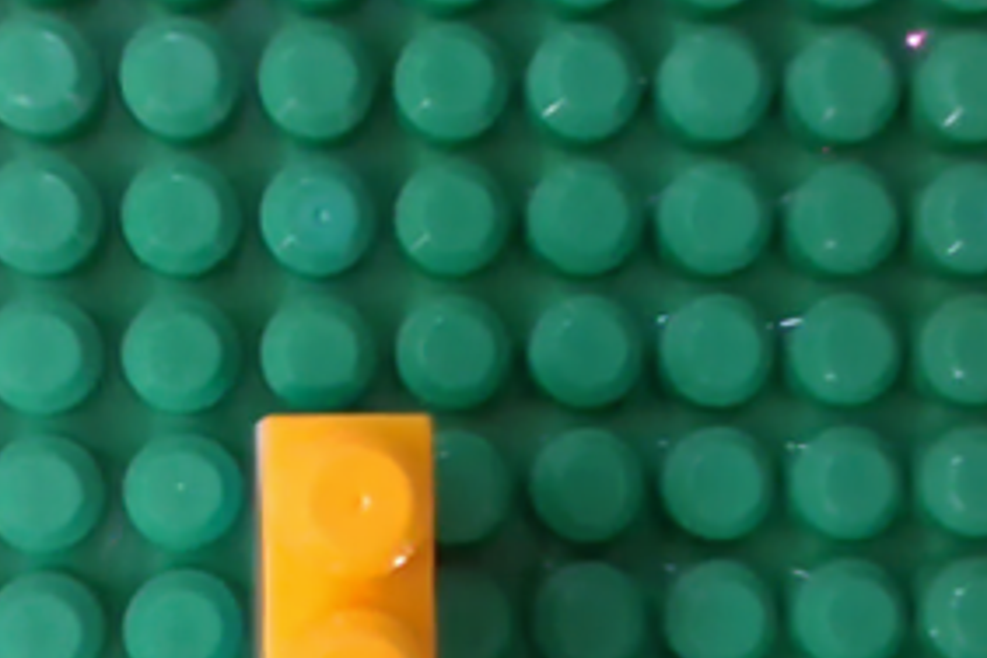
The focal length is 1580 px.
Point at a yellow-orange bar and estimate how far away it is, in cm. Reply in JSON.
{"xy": [348, 470], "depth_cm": 27.1}
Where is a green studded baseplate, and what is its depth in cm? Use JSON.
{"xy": [838, 218], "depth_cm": 37.6}
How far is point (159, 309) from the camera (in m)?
0.36
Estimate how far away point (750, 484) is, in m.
0.37
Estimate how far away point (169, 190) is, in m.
0.36
